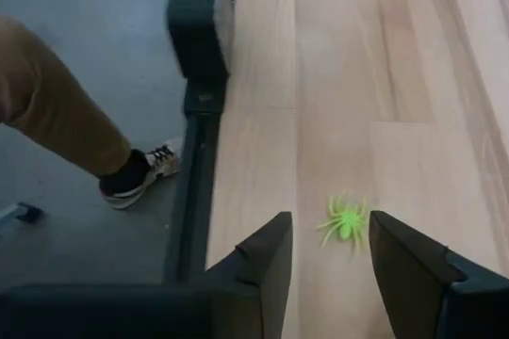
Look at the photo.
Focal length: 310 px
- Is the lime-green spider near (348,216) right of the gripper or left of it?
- Right.
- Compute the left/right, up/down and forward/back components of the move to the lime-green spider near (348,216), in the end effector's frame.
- 2.0 cm to the right, then 3.5 cm down, then 6.9 cm forward.
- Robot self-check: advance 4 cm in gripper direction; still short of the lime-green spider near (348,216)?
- Yes.
